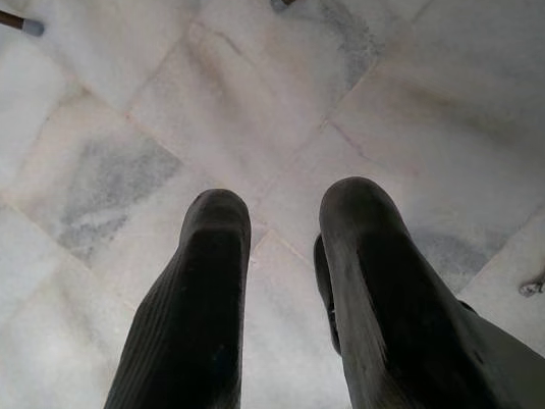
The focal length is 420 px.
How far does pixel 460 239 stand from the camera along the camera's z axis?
637 millimetres

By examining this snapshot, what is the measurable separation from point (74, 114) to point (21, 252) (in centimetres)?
26.4

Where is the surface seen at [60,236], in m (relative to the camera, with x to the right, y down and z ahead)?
(-0.372, 0.055, 0.717)

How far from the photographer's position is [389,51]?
2.096 ft

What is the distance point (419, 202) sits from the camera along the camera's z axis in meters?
0.64

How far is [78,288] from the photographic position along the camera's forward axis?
716 millimetres

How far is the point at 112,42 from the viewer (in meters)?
0.69

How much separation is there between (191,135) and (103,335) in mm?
375

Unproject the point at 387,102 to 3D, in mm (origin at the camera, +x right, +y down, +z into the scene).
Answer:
(177, -157, 642)

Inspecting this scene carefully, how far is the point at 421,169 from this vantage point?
0.64 meters

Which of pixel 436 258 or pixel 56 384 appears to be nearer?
pixel 436 258

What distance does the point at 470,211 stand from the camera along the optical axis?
0.63 m

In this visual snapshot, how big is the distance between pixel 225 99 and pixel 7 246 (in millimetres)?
474

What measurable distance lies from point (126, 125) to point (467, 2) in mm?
573

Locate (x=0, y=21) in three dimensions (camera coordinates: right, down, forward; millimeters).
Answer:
(-461, -309, 673)

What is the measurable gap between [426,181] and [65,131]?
0.61 m

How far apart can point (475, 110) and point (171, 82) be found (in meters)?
0.48

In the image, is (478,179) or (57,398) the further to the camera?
(57,398)

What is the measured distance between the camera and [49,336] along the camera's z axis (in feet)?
2.38

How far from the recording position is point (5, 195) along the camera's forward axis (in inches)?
28.68

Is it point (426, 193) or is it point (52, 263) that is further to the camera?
point (52, 263)
